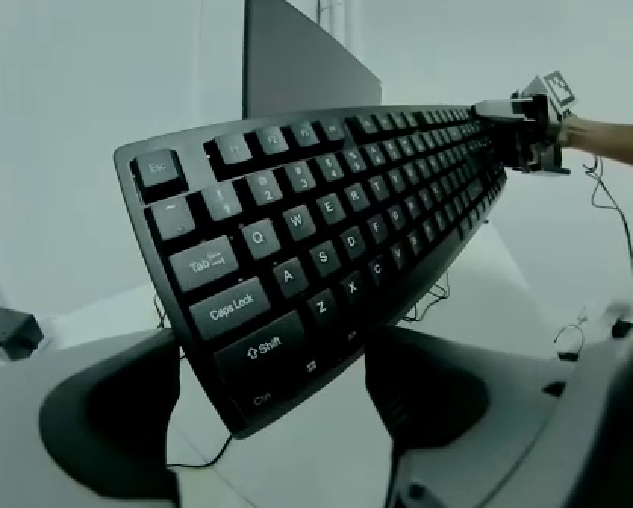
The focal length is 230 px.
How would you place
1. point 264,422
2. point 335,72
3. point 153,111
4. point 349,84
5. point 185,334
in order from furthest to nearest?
1. point 349,84
2. point 335,72
3. point 153,111
4. point 264,422
5. point 185,334

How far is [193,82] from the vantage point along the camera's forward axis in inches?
13.68

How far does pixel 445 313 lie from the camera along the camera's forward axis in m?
0.359

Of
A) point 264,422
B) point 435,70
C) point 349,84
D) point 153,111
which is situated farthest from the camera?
point 435,70

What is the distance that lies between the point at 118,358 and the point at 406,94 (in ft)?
4.158

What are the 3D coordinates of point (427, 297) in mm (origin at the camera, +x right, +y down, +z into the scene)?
(193, 79, 394)

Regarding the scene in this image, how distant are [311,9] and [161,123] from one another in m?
0.811

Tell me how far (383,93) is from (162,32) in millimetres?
1012

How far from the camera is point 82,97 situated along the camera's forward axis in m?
0.187

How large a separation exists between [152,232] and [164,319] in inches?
9.92

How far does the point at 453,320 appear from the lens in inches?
13.49

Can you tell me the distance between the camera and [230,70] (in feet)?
1.372

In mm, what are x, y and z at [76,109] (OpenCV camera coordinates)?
(-364, -211, 188)

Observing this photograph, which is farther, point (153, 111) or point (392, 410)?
point (153, 111)

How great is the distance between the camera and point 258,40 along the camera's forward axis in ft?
0.743

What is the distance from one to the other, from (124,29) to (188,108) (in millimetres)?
200

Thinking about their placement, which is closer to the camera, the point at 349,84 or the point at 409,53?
the point at 349,84

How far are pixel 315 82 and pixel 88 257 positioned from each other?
52.6 cm

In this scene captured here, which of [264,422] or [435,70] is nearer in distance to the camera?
[264,422]

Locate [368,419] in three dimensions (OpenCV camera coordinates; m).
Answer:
(0.048, 0.141, 0.182)

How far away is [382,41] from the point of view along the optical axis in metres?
0.832

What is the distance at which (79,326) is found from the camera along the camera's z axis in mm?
207

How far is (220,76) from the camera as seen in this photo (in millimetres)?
400
